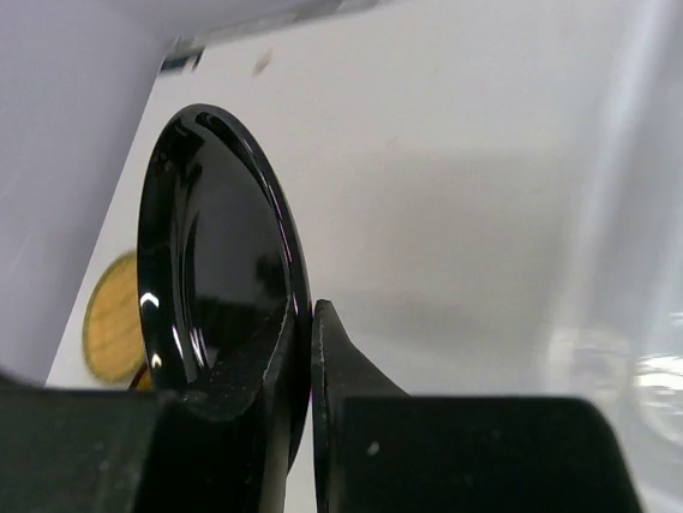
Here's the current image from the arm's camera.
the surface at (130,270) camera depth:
64.3 cm.
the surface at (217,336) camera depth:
21.3 cm.
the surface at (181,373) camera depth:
22.6 cm.
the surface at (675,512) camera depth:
27.2 cm.
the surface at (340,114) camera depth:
52.1 cm.
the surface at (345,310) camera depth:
44.2 cm.
